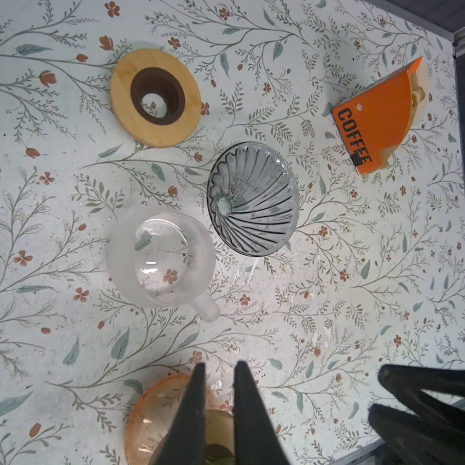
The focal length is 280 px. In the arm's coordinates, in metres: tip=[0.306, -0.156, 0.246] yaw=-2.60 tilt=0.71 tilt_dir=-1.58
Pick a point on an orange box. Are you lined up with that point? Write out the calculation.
Orange box: pixel (375, 118)
Spot straight below the gripper: (130, 296)
Offset right in the picture ≈ 0.325 m
Offset up in the picture ≈ 0.222 m
Picture right, in the arm's axes = (cos(yaw), sin(yaw)) = (cos(-2.60), sin(-2.60)) = (-0.857, -0.516)
Picture up, in the arm's axes = (-sin(yaw), cos(yaw)) = (0.516, -0.857)
Move = offset right × picture right + offset up × picture up = 0.325 × (-0.857, -0.516) + 0.222 × (0.516, -0.857) = (-0.164, -0.358) m
Goal = tip + move = (0.306, -0.156) + (-0.164, -0.358) = (0.142, -0.514) m
Length of the move = √((-0.164)² + (-0.358)²) = 0.394 m
Lined up (within 0.02 m)? 0.394 ≥ 0.02, so no
